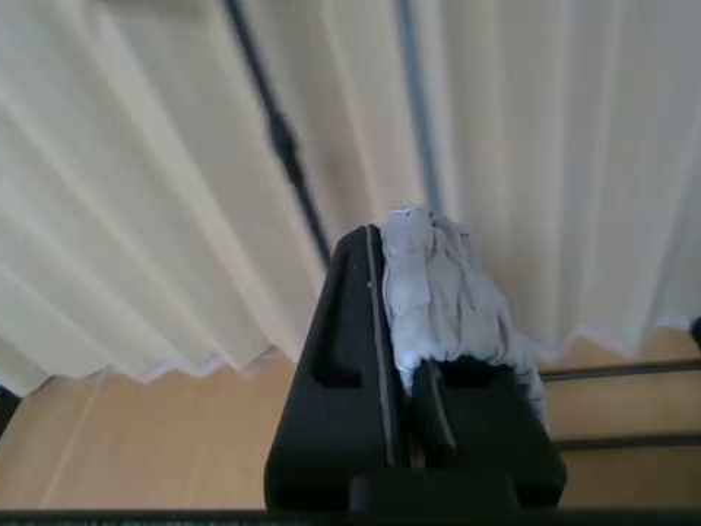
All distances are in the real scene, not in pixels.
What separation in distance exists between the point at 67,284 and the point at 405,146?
2.932 ft

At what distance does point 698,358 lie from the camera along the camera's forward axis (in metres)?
1.100

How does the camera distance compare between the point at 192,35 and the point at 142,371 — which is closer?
the point at 192,35

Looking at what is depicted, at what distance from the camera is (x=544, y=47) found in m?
0.677

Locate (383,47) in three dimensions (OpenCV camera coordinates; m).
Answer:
(0.047, -0.309, 0.679)

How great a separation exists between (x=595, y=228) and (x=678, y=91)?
0.314 metres

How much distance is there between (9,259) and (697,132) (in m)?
1.395

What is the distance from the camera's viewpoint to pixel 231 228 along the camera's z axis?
940 mm

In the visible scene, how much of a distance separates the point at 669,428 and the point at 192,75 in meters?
1.182

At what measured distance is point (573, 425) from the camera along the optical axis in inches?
42.43

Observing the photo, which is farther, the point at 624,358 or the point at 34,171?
the point at 624,358

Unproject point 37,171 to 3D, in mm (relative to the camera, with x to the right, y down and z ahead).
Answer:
(-600, -175, 905)

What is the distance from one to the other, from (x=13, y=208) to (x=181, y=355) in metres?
0.560

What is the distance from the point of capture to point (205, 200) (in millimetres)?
905

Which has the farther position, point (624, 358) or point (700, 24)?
point (624, 358)

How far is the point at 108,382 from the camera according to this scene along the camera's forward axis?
1504 mm

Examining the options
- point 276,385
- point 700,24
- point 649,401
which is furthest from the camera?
point 276,385

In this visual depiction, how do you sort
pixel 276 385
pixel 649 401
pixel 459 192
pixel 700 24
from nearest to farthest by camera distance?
pixel 700 24, pixel 459 192, pixel 649 401, pixel 276 385

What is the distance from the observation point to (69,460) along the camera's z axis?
1.361 meters

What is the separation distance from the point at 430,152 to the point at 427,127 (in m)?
0.049

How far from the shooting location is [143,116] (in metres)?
0.800

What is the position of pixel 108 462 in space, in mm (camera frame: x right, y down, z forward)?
(-676, 558, 1324)

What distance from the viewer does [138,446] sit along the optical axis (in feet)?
4.371
